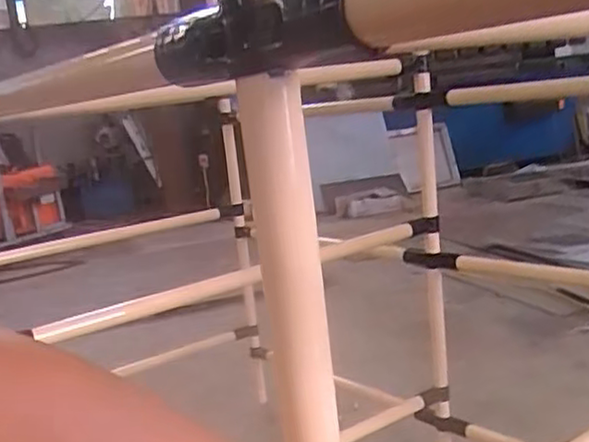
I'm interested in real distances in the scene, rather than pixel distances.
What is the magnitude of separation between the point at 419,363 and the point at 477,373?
22.6cm

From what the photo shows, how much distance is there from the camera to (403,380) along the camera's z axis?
2156mm

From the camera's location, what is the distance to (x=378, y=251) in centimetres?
145.2

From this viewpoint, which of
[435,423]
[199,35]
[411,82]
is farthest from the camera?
[435,423]

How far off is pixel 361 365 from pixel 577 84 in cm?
135.6

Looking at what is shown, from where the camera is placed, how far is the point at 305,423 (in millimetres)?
349

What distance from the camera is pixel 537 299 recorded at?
2.460m

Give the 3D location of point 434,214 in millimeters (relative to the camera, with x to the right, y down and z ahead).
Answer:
(264, -10, 1342)

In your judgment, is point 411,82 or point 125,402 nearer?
point 125,402

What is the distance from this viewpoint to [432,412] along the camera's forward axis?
1405 mm

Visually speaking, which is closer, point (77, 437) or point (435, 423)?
point (77, 437)

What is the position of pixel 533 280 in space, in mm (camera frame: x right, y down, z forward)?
(830, 210, 2468)

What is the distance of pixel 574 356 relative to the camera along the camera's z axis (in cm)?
212.4

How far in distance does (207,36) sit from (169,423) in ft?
0.555

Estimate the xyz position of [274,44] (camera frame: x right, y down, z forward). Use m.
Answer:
(-0.008, -0.068, 0.277)

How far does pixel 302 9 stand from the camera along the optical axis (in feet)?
0.866

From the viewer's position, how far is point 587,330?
2189 millimetres

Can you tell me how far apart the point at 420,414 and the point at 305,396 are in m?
1.137

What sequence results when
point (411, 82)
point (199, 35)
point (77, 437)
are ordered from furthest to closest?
1. point (411, 82)
2. point (199, 35)
3. point (77, 437)

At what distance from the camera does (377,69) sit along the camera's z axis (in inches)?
48.66

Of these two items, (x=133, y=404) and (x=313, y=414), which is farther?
(x=313, y=414)

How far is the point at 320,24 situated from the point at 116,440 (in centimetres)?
18.3

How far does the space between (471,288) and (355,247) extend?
1.487m
